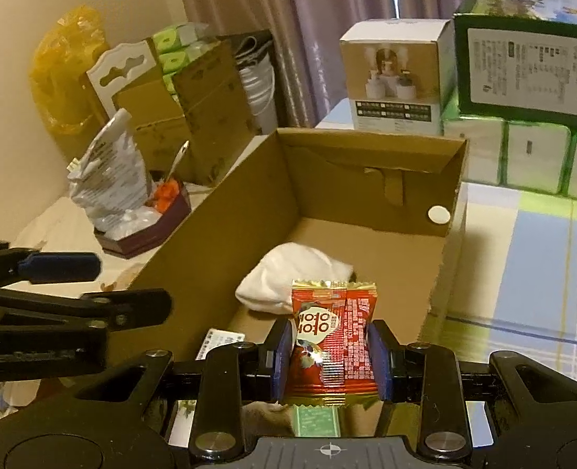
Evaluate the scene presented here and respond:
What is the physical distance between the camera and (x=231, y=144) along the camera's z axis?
1361 millimetres

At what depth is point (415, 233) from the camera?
432 mm

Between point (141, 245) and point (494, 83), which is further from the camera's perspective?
point (141, 245)

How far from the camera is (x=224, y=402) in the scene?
0.07m

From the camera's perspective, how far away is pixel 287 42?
150.2 cm

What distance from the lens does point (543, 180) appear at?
0.42 metres

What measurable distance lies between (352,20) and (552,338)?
4.817ft

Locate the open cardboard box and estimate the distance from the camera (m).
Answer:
[373,166], 0.396 m

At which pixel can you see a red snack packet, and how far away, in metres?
(334, 339), 0.137 metres

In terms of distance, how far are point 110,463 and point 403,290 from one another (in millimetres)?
363

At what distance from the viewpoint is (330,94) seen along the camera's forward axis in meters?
1.65

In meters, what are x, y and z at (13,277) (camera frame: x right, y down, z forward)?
(-0.156, 0.024, 0.181)

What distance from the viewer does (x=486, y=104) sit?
0.41 meters

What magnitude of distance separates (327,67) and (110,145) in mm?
981

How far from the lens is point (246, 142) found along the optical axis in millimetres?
1465

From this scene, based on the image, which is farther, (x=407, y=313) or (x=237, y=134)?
(x=237, y=134)

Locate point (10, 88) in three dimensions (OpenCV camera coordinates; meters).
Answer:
(-1.088, -0.550, 1.159)

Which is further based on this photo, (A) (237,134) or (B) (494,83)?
(A) (237,134)

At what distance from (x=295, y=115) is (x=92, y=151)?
993 mm
